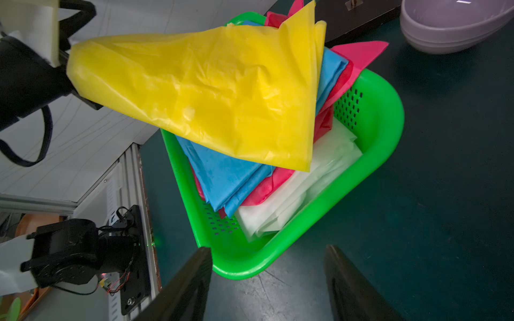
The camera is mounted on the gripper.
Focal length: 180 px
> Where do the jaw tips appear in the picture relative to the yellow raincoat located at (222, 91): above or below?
Below.
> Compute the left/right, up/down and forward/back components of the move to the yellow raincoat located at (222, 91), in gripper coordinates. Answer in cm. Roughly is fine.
Left: 5 cm / up: 6 cm / forward: 14 cm.
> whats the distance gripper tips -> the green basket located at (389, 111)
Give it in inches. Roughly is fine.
7 in.
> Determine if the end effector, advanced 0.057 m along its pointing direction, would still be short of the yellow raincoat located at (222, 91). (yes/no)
Yes.
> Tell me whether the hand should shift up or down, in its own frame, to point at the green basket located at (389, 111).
Up.
